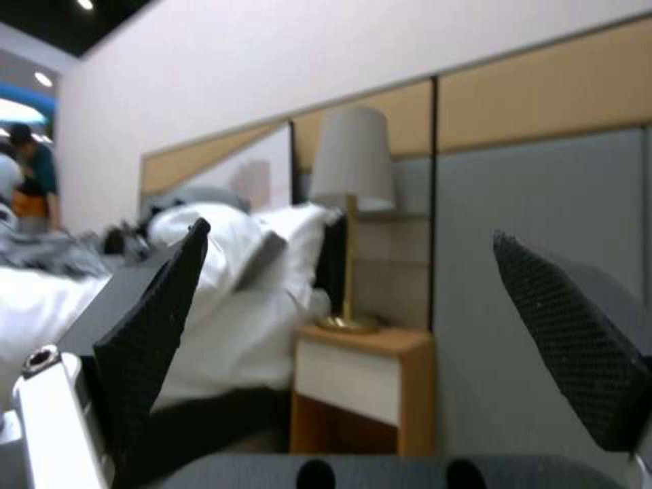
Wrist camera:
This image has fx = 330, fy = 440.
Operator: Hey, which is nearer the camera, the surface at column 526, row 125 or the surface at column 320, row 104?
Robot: surface at column 526, row 125
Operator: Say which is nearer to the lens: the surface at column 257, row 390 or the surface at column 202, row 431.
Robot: surface at column 202, row 431
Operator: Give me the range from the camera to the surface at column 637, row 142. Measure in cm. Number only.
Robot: 85.7
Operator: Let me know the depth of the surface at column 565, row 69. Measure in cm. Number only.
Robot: 95.0
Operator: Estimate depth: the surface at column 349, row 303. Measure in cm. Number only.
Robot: 113.4
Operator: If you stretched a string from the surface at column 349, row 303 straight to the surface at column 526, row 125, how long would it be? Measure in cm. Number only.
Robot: 68.8
